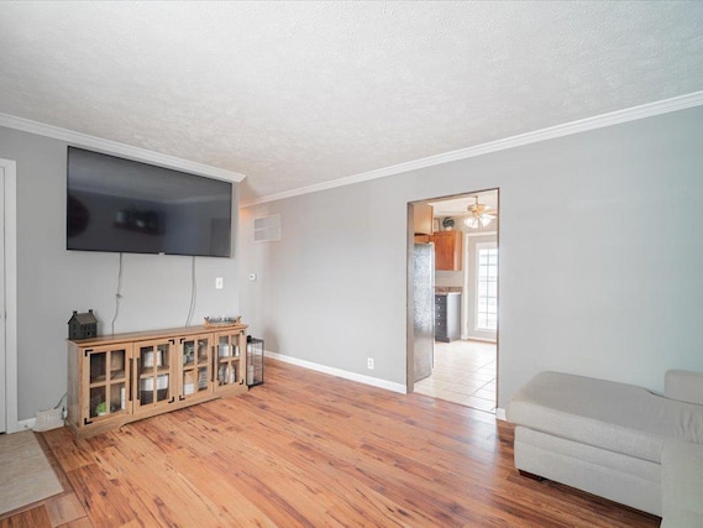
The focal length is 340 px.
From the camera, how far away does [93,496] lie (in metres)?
2.02

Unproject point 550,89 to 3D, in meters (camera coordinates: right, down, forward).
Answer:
(1.31, -1.15, 2.30)

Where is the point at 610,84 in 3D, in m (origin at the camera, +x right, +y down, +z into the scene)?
(1.67, -1.15, 2.24)

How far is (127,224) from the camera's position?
327cm

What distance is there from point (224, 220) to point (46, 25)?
2.53 metres

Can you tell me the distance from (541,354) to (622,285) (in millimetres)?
821

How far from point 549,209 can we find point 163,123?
10.9 ft

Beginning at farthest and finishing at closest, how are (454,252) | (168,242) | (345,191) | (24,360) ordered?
(454,252) > (345,191) > (168,242) > (24,360)

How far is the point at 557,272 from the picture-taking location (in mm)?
2945

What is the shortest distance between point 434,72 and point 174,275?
320 cm

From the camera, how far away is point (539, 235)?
3042 mm

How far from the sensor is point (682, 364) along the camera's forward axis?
2.44 meters

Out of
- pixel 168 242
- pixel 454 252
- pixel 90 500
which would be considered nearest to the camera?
pixel 90 500

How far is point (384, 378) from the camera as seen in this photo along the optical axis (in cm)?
405

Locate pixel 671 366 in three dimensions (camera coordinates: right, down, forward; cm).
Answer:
(226, 73, 247)

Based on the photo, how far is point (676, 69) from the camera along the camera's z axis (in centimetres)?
208

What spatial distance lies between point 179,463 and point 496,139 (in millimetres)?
3646

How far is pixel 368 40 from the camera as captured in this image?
1.79 metres

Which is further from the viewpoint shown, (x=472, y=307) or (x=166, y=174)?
(x=472, y=307)

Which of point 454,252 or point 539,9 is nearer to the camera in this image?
point 539,9

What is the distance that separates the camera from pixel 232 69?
80.8 inches

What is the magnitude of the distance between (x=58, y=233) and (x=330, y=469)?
9.87 feet
